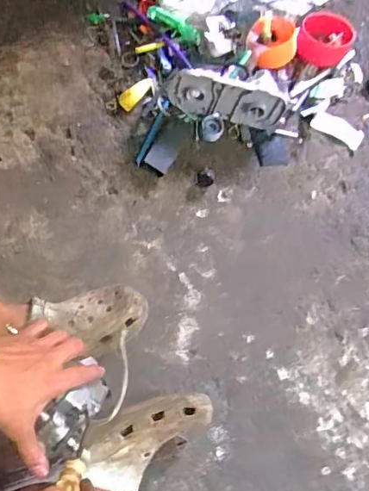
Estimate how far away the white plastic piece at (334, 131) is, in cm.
79.0
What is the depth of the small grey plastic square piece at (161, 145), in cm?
74.9
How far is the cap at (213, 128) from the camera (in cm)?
76.7
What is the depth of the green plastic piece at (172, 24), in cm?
78.2
